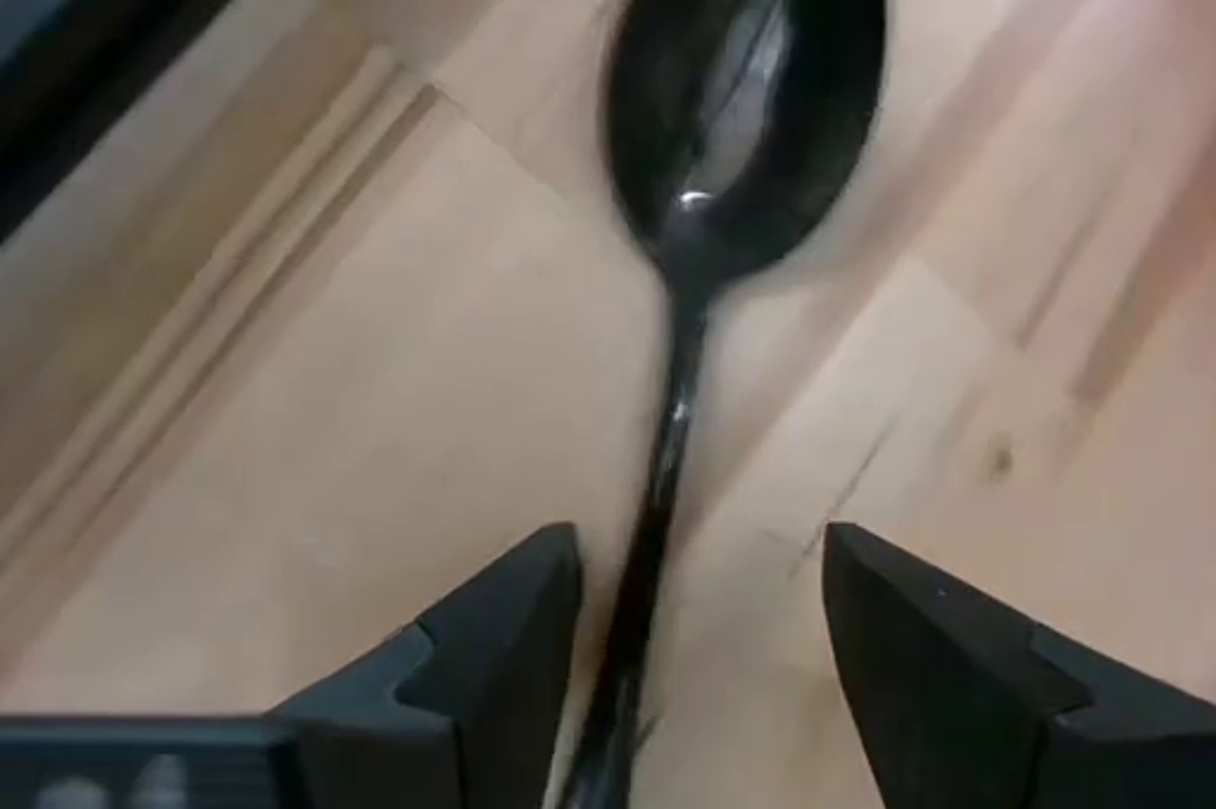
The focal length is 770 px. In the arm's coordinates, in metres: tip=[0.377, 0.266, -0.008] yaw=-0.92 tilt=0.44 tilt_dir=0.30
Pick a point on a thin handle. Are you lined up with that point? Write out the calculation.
Thin handle: pixel (660, 508)
Spot straight below the gripper: (707, 561)
Error right in the picture ≈ -0.008 m
Error up in the picture ≈ 0.008 m
Picture right, in the arm's axes = (cos(yaw), sin(yaw)) = (cos(-0.92), sin(-0.92)) = (0.606, -0.796)
Picture up, in the arm's axes = (-sin(yaw), cos(yaw)) = (0.796, 0.606)
Move = error right × picture right + error up × picture up = -0.008 × (0.606, -0.796) + 0.008 × (0.796, 0.606) = (0.002, 0.011) m
Goal = tip + move = (0.377, 0.266) + (0.002, 0.011) = (0.379, 0.277) m
Distance to move = √(0.002² + 0.011²) = 0.011 m
Lined up (within 0.02 m)? 0.011 < 0.02, so yes
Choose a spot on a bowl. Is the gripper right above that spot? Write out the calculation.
Bowl: pixel (748, 101)
Spot straight below the gripper: (707, 561)
Error right in the picture ≈ 0.003 m
Error up in the picture ≈ 0.062 m
Picture right, in the arm's axes = (cos(yaw), sin(yaw)) = (cos(-0.92), sin(-0.92)) = (0.606, -0.796)
Picture up, in the arm's axes = (-sin(yaw), cos(yaw)) = (0.796, 0.606)
Move = error right × picture right + error up × picture up = 0.003 × (0.606, -0.796) + 0.062 × (0.796, 0.606) = (0.051, 0.035) m
Goal = tip + move = (0.377, 0.266) + (0.051, 0.035) = (0.428, 0.301) m
Distance to move = √(0.051² + 0.035²) = 0.062 m
Lined up (within 0.02 m)? 0.062 ≥ 0.02, so no
